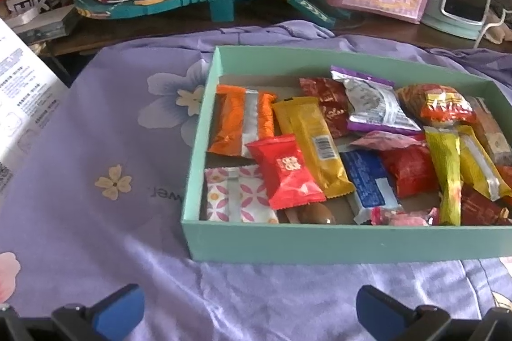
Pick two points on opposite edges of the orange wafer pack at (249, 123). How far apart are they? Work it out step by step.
True size ≈ 5.5 cm
Edges: (218, 119), (273, 126)
Apparent size = √((273 - 218)² + (126 - 119)²) = 55 px
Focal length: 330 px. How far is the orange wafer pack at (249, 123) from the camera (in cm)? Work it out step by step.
Distance from the camera = focal length · true size / apparent size = 330 · 5.5 / 55 = 33.0 cm
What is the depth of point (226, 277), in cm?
25.1
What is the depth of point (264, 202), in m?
0.277
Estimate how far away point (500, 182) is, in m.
0.270
